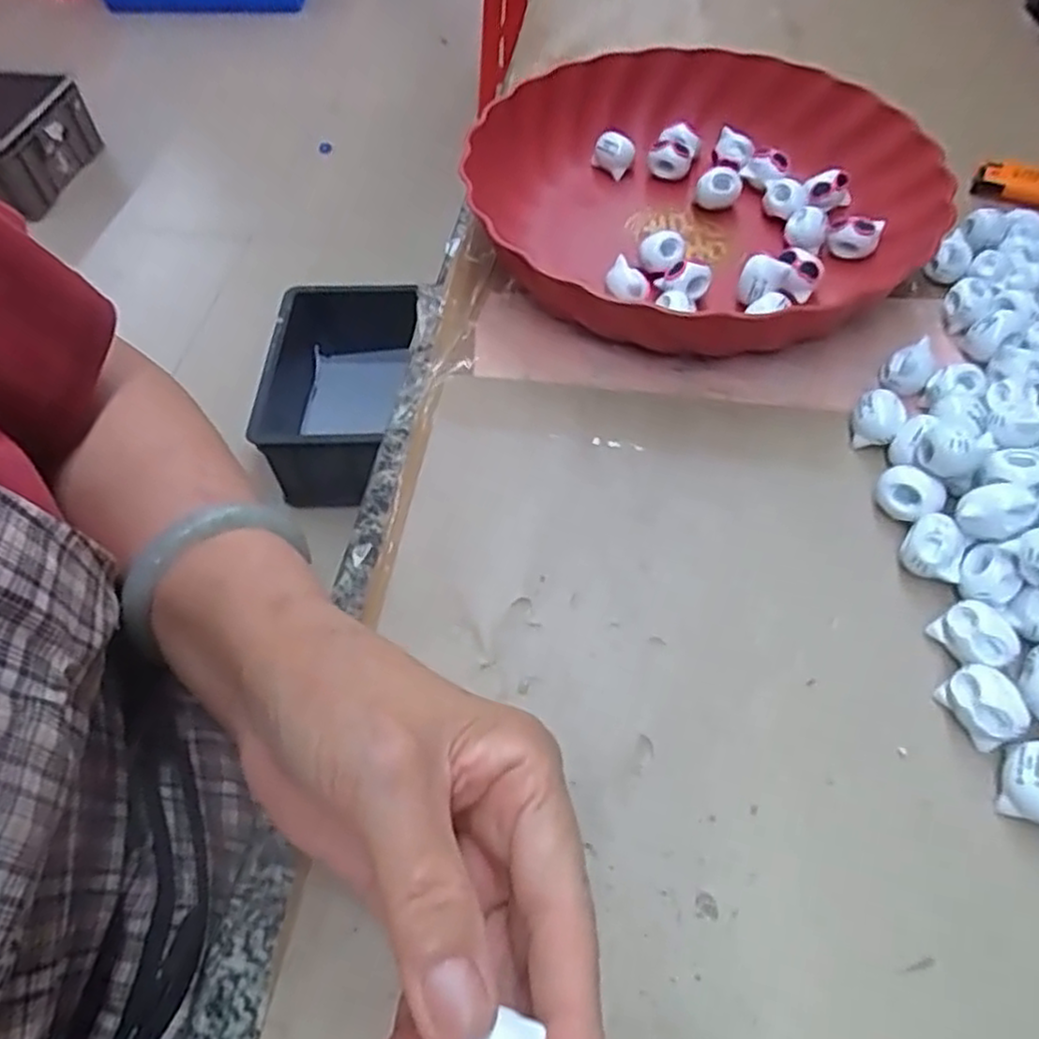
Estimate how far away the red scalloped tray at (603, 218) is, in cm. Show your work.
Opposite edges: (466, 193), (957, 193)
Physical size ≈ 26.5 cm
Size in the image = 957 − 466 = 491 px
Focal length ≈ 730 px
Distance from the camera = focal length × physical size ÷ size in the image = 730 × 26.5 ÷ 491 = 39.4 cm
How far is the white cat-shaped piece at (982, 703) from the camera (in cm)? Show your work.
Opposite edges: (957, 670), (1016, 741)
Physical size ≈ 3.2 cm
Size in the image = √((1016 − 957)² + (741 − 670)²) = 92 px
Distance from the camera = focal length × physical size ÷ size in the image = 730 × 3.2 ÷ 92 = 25.4 cm
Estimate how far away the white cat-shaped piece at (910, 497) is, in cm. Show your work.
Opposite edges: (874, 495), (947, 495)
Physical size ≈ 3.0 cm
Size in the image = 947 − 874 = 73 px
Distance from the camera = focal length × physical size ÷ size in the image = 730 × 3.0 ÷ 73 = 30.0 cm
